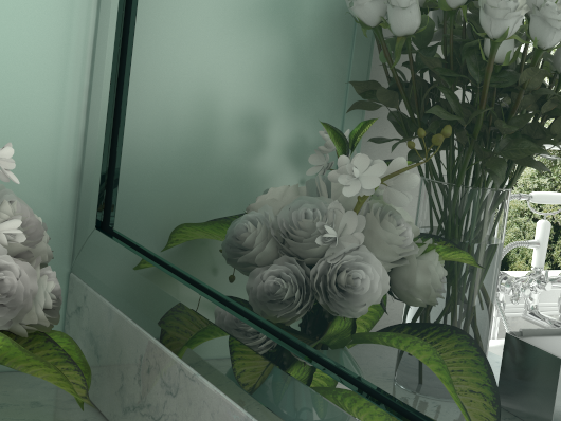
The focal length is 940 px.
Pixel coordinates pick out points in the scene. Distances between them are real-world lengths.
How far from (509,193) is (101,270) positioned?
68 centimetres

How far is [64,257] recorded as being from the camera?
1251 millimetres

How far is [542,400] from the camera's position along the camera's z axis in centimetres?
56

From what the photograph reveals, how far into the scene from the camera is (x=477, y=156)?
24.0 inches

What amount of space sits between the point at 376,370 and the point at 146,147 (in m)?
0.48

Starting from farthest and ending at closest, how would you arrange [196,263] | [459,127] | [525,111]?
[196,263] > [459,127] > [525,111]

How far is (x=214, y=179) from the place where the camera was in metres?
0.93

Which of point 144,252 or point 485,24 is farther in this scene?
point 144,252

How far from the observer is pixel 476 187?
61cm

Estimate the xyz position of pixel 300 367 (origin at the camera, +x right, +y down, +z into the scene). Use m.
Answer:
(0.02, 0.13, 0.76)

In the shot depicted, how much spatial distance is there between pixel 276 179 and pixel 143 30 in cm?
37

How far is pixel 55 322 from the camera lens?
37.4 inches

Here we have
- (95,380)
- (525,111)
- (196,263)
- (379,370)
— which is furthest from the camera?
(95,380)

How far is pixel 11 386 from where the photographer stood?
1195mm

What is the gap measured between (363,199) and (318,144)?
0.26 ft

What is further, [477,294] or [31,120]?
[31,120]

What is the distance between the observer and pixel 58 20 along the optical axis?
118 centimetres

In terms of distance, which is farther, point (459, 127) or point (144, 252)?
point (144, 252)

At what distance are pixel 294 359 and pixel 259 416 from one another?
0.08m

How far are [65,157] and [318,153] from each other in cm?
55

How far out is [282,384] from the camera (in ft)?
2.57

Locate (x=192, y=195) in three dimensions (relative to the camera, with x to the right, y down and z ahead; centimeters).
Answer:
(-9, -2, 97)

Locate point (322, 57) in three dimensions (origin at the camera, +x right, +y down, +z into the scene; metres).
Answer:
(0.03, -0.13, 0.77)
